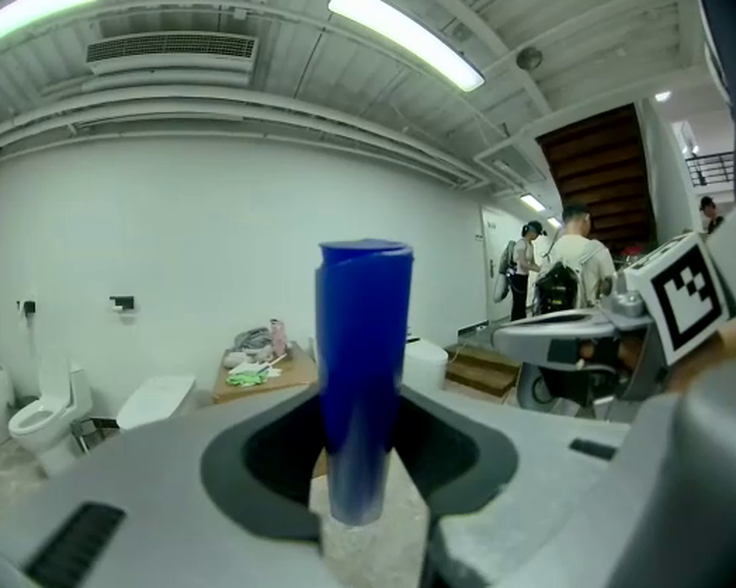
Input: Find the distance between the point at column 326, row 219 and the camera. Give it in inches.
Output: 74.3in
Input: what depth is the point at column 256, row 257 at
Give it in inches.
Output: 62.0in
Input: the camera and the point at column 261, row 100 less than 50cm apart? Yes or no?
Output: no
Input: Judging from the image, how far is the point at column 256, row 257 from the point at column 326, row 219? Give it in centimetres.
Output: 73.0cm
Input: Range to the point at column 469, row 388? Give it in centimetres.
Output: 197.0cm
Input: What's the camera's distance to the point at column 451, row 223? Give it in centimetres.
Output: 285.2cm
